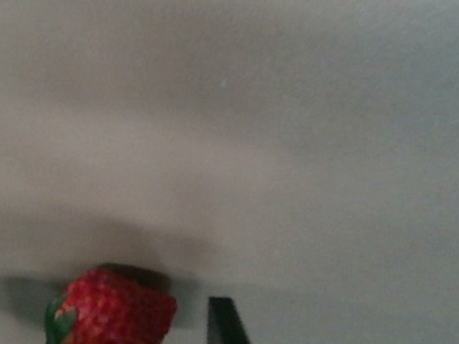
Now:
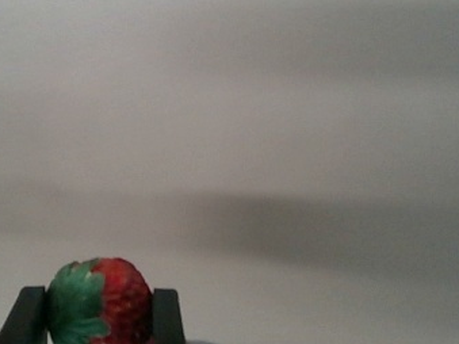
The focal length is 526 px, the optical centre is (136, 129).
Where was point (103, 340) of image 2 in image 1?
moved
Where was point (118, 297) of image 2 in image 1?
moved
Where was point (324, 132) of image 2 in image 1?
out of view
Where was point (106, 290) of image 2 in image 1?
moved
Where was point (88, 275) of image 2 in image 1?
moved
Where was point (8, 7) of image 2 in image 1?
out of view
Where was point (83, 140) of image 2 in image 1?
out of view
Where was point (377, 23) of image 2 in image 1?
out of view
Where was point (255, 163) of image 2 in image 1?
out of view
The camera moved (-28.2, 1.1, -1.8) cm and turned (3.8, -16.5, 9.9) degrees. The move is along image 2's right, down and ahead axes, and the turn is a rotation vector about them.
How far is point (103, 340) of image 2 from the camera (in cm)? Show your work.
Same point in image 1: it moved, so can't triangulate
Estimated depth ≈ 14.6 cm
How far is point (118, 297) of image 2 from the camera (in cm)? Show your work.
Same point in image 1: it moved, so can't triangulate
Estimated depth ≈ 14.9 cm
